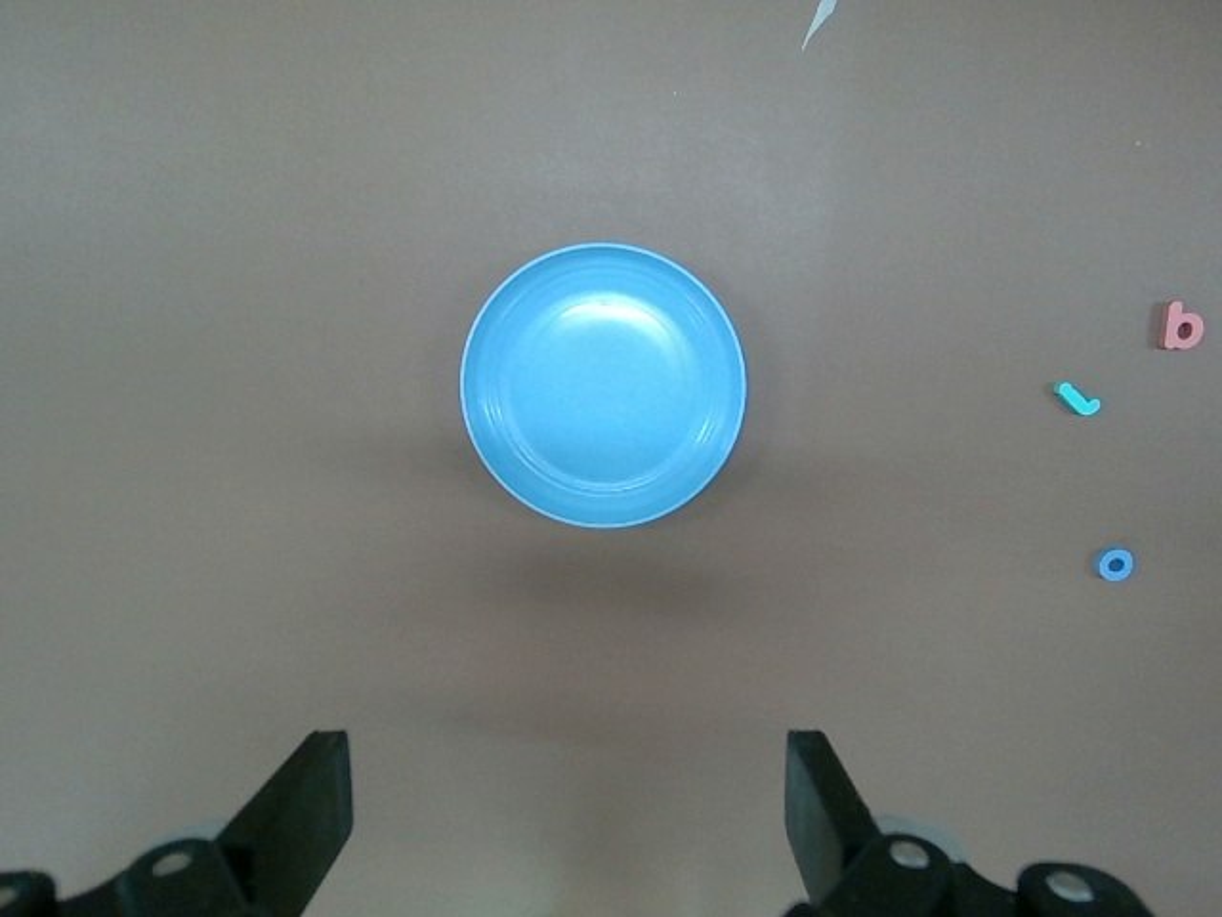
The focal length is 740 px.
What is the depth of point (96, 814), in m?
0.627
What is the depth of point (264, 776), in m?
0.613
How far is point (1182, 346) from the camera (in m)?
0.513
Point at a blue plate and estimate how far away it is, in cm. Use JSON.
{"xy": [602, 384], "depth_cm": 52.9}
